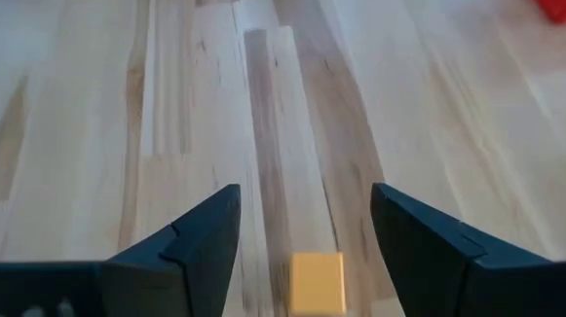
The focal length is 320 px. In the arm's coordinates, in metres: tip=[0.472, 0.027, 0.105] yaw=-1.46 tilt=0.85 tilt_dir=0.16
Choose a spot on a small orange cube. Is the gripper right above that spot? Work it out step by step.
Small orange cube: at (317, 280)
Going straight down, the gripper lands at: (305, 249)
Offset right in the picture ≈ 0.005 m
Offset up in the picture ≈ -0.021 m
Picture right, in the arm's axes = (cos(yaw), sin(yaw)) = (cos(-1.46), sin(-1.46)) = (0.111, -0.994)
Picture up, in the arm's axes = (-sin(yaw), cos(yaw)) = (0.994, 0.111)
Move = offset right × picture right + offset up × picture up = 0.005 × (0.111, -0.994) + (-0.021) × (0.994, 0.111) = (-0.020, -0.007) m
Target = tip + move = (0.472, 0.027) + (-0.020, -0.007) = (0.452, 0.020) m
Length of the move = √((-0.020)² + (-0.007)²) = 0.021 m
Lined up (within 0.02 m)? 0.021 ≥ 0.02, so no
